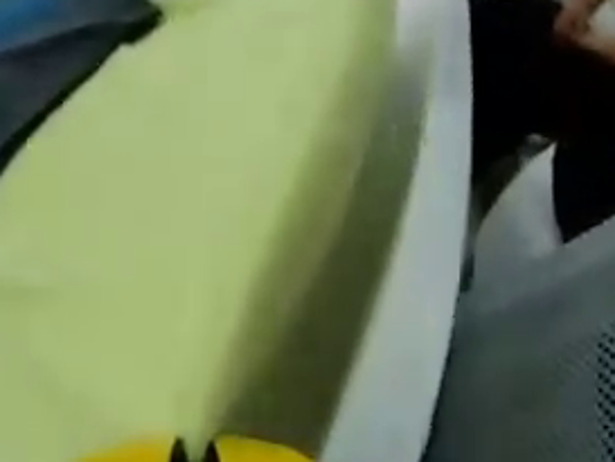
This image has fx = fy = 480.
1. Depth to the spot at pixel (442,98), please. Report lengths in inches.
It's about 12.7 inches away.
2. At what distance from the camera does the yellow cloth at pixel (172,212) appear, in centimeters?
It's 23.4 centimeters away.
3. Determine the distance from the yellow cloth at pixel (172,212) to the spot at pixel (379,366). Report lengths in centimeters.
~12.6 centimeters
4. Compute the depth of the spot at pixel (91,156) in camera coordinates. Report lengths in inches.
It's 9.8 inches away.
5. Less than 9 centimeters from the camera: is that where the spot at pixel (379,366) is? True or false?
false
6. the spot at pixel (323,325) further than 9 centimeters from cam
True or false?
true
